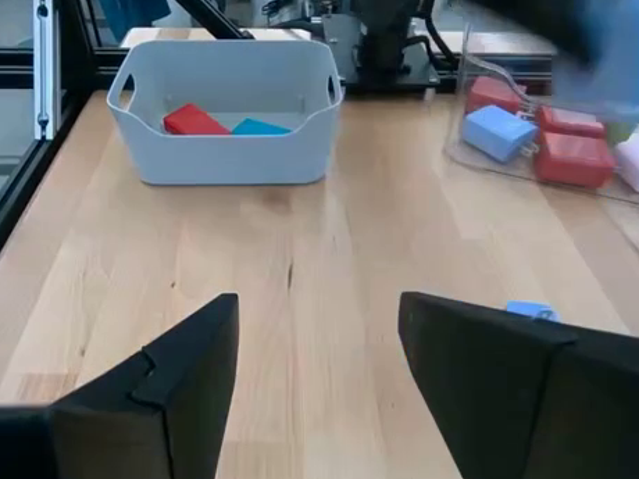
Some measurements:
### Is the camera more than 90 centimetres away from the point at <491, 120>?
nope

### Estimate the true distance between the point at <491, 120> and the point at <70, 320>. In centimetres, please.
about 41.9 centimetres

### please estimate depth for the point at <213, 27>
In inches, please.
about 19.2 inches

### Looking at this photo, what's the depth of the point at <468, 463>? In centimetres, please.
about 8.0 centimetres

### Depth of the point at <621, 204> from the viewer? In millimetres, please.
about 436 millimetres

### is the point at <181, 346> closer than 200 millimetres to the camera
yep

